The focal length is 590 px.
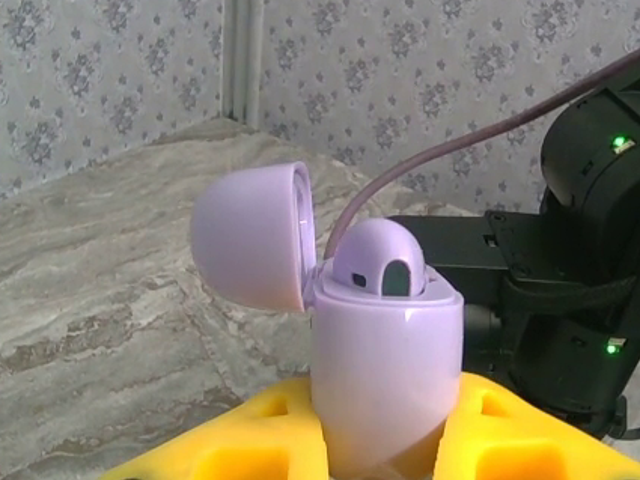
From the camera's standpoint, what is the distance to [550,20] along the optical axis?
0.607m

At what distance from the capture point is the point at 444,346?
7.3cm

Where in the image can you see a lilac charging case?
(386, 333)

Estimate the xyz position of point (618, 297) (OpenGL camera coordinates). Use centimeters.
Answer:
(10.1, -1.9, -19.4)

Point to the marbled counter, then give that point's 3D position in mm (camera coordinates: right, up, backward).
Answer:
[47, 333], at (-210, -71, -475)

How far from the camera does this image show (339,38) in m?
0.771

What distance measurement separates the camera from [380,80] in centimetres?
76.1

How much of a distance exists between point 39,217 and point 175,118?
0.274m

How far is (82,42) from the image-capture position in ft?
2.122

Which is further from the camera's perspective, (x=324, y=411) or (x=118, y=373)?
(x=118, y=373)

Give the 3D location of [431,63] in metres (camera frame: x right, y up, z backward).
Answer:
(0.138, 0.218, -0.710)

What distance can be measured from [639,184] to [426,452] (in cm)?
14.0

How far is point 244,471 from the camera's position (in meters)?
0.071

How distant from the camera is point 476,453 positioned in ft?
0.216

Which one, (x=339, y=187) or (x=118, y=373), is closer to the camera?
(x=118, y=373)

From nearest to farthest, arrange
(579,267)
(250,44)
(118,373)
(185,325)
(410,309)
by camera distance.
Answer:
(410,309) → (579,267) → (118,373) → (185,325) → (250,44)

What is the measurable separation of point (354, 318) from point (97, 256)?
1.739 feet

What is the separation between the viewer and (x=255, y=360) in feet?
1.558

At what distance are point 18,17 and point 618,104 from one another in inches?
22.66
